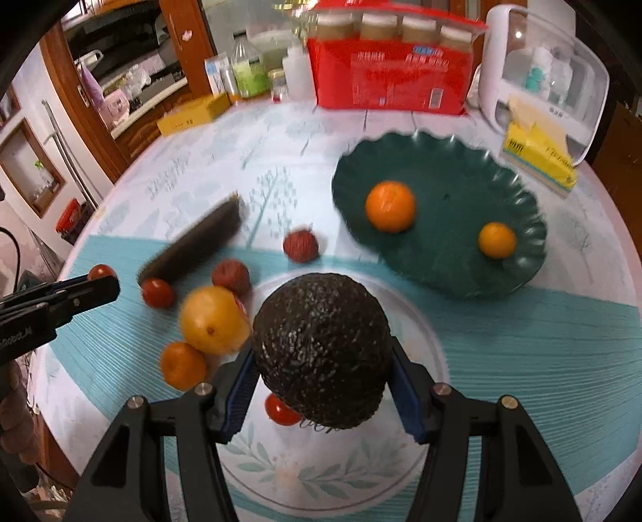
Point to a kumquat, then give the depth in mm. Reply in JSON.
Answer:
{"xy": [495, 239], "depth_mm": 172}

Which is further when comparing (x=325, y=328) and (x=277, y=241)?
(x=277, y=241)

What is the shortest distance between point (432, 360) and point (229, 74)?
2.179 ft

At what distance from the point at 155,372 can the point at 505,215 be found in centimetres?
38.9

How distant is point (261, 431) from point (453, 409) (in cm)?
14.1

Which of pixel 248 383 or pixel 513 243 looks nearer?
pixel 248 383

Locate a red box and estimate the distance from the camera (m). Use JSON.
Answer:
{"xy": [392, 76], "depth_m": 0.289}

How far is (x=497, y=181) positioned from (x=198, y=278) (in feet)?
1.170

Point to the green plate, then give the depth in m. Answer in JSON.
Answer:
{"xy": [454, 257], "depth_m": 0.194}

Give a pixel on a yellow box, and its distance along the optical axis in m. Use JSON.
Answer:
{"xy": [192, 115], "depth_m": 0.418}

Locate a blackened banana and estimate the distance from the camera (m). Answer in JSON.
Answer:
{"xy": [192, 245], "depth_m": 0.210}

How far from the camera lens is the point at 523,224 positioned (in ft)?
0.622

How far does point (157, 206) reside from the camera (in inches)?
11.73

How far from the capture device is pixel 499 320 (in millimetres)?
166

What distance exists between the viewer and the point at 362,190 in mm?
237

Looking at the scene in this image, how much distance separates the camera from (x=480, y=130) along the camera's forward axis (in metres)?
0.318

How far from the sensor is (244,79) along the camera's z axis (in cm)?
39.8

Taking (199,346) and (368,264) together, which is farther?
(368,264)

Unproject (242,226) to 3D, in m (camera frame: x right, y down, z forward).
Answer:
(-0.085, -0.053, 0.248)

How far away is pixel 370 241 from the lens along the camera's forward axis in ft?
0.634

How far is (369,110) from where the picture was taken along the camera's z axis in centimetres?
36.4

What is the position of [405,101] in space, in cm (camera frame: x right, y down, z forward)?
(14.7, -30.7, 33.3)

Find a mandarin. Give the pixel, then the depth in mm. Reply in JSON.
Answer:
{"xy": [183, 366], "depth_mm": 149}
